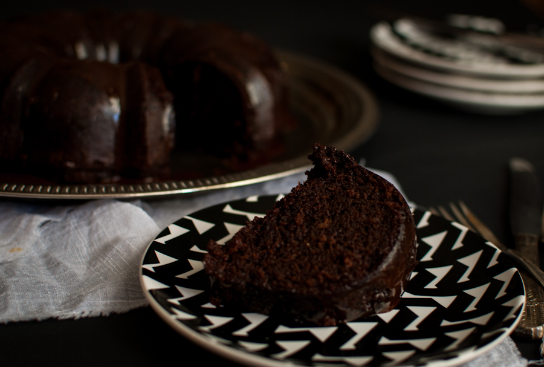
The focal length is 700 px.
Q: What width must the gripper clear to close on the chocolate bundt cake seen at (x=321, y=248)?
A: Around 10.3cm, I'd say.
